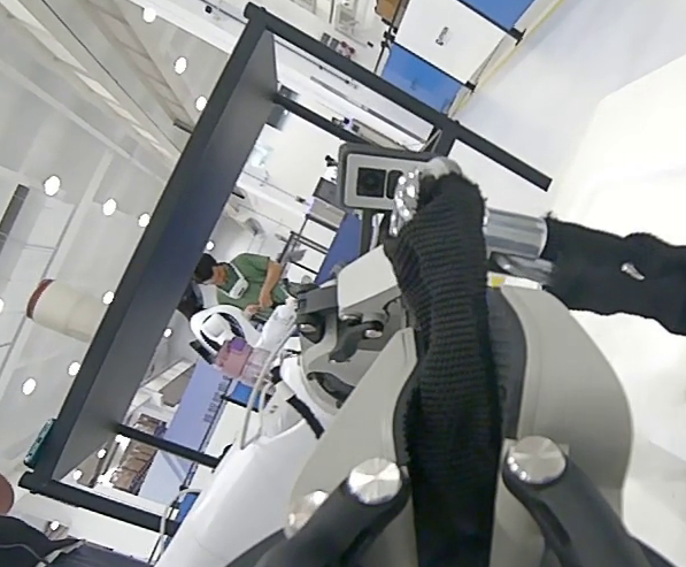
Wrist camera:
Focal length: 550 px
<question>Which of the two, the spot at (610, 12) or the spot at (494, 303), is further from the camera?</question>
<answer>The spot at (610, 12).</answer>
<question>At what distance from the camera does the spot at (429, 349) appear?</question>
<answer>Around 106 millimetres.</answer>
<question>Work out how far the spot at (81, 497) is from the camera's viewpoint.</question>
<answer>Around 784 millimetres.</answer>
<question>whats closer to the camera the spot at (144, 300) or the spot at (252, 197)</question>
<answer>The spot at (144, 300).</answer>
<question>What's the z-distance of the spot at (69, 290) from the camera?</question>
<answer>Around 874 millimetres.</answer>
